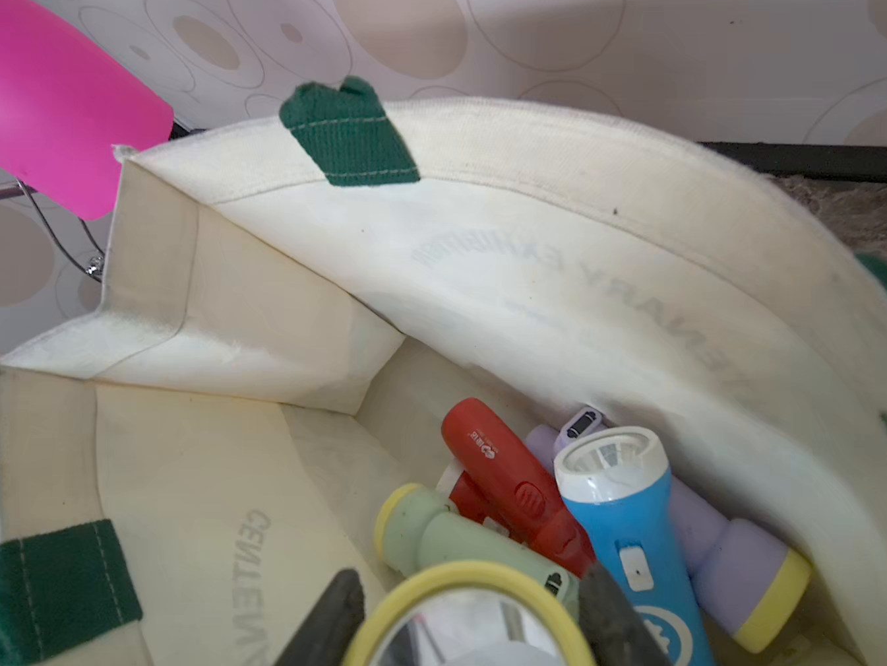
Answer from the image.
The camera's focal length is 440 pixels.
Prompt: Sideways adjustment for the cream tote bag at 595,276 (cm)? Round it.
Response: right 4

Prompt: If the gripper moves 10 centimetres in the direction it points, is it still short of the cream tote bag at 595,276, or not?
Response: no

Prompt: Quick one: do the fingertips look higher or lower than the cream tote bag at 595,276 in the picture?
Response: lower

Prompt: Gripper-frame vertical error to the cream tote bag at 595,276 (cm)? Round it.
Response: up 4

